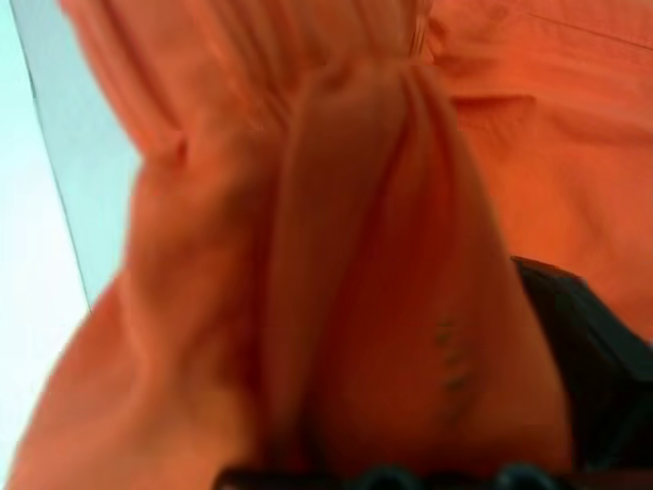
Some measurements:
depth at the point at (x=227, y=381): 8.0 centimeters
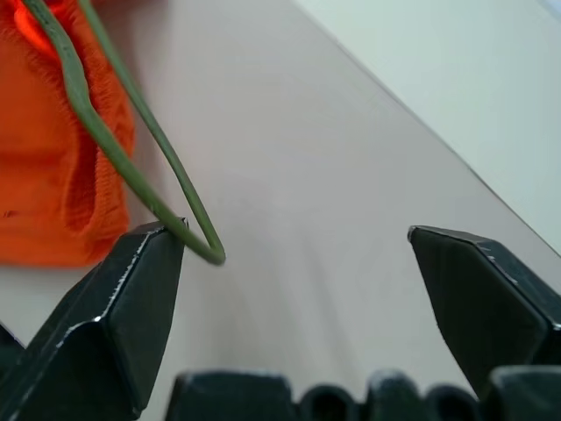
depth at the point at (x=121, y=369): 6.1 centimeters
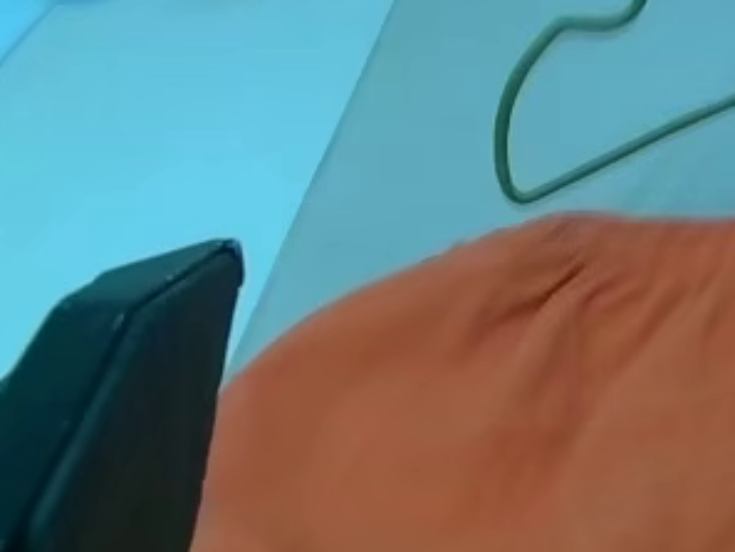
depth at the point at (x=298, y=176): 56.4 centimeters
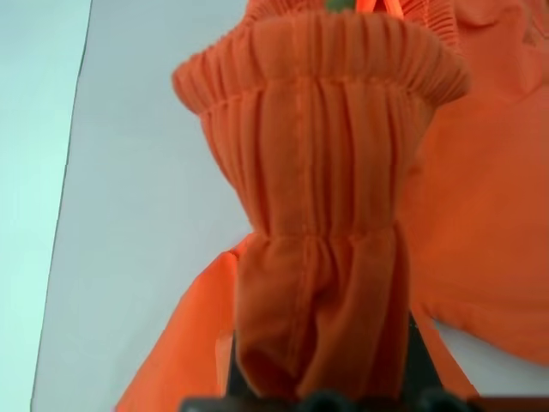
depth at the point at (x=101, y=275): 28.2 centimeters
